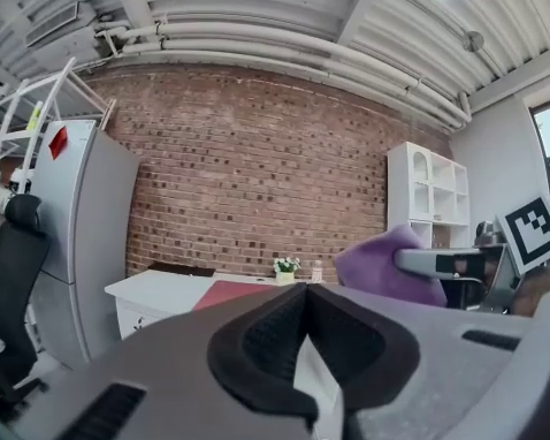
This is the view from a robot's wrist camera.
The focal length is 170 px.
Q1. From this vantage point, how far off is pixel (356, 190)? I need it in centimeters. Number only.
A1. 137.9

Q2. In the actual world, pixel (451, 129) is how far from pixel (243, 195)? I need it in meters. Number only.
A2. 2.703

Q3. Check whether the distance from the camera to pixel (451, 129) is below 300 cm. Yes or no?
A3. yes

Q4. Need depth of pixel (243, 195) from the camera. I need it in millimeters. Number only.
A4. 1296

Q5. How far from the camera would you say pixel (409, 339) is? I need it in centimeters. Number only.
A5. 4.4

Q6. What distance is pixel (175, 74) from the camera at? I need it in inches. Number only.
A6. 48.6

